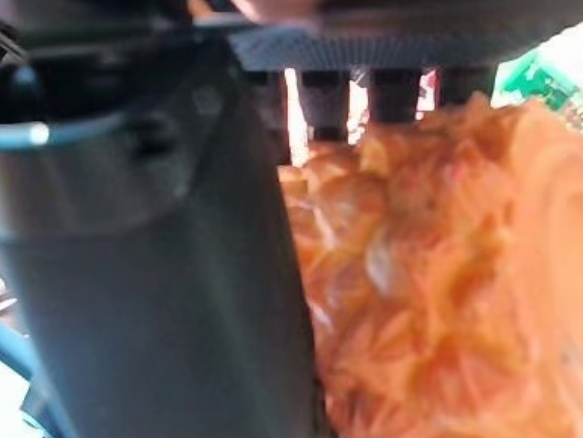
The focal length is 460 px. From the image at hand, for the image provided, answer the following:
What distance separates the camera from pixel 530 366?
0.075 metres

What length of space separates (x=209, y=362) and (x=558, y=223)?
63 millimetres

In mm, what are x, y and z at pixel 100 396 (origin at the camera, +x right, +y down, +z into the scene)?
(-26, 24, 67)

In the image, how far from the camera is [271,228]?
0.067 metres

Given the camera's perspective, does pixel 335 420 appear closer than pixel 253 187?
No

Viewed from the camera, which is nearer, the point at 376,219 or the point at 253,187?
the point at 253,187

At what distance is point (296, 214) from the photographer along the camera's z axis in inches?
3.53

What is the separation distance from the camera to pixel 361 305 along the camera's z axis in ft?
0.271

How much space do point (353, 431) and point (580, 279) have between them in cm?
5.0

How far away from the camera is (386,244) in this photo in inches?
3.23

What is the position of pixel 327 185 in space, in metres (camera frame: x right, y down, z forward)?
(0.007, -0.007, 0.092)

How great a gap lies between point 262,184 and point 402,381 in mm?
43

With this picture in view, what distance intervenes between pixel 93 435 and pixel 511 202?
0.241ft

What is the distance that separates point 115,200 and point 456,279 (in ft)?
0.179

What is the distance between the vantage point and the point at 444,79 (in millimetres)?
83

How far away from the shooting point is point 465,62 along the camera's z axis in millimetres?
72

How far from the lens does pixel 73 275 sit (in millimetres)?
59

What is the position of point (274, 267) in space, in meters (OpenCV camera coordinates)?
(-0.002, 0.007, 0.068)

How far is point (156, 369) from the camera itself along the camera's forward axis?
65 millimetres

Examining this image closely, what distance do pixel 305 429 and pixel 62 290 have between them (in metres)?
0.044
